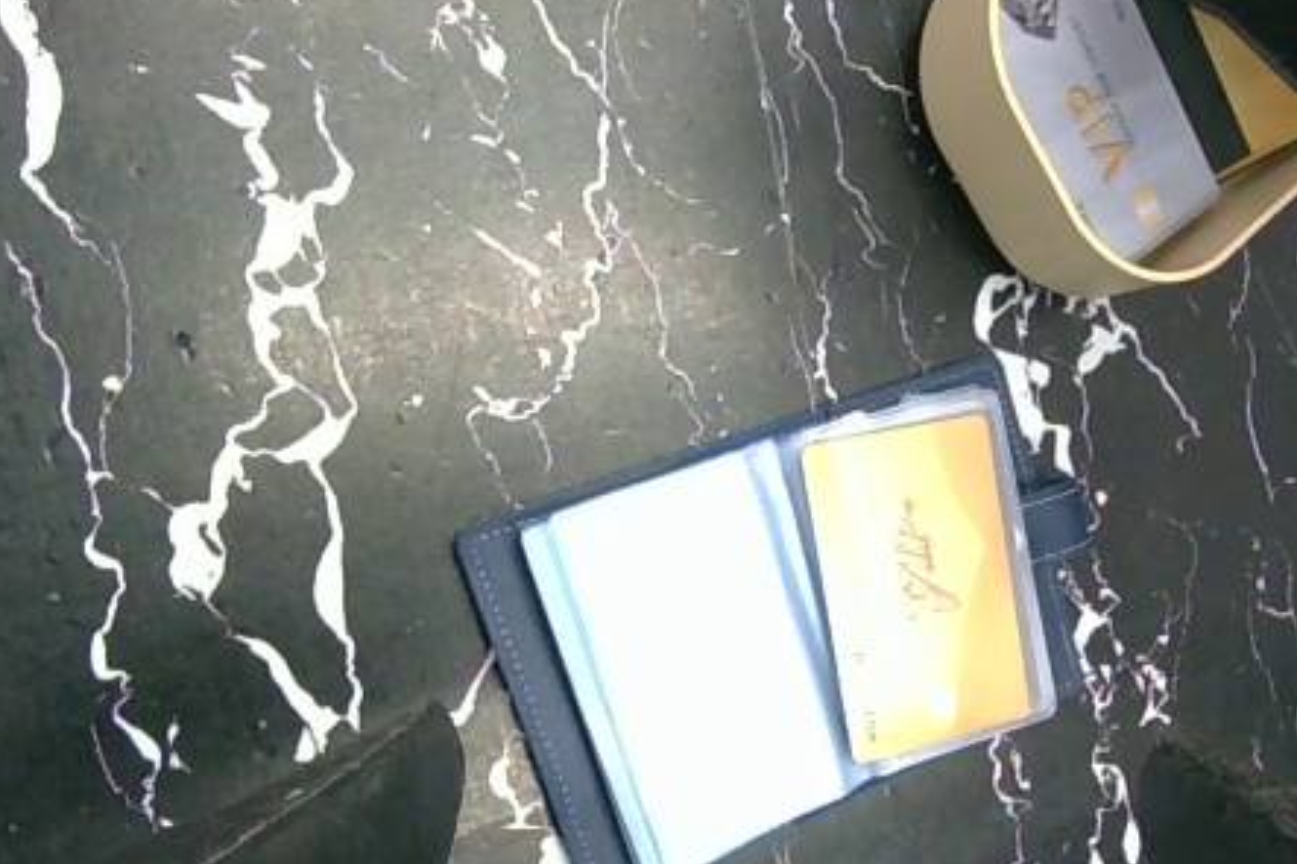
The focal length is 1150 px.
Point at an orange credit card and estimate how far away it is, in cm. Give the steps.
Pixel: (903, 499)
Edge pixels: (893, 428), (947, 743)
Size in pixels = √((947 − 893)² + (743 − 428)²) = 320 px
Physical size ≈ 8.6 cm
Depth = focal length × physical size / size in pixels = 1150 × 8.6 / 320 = 30.9 cm
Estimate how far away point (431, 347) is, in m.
0.264
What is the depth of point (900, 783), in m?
0.326
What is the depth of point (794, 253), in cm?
30.1
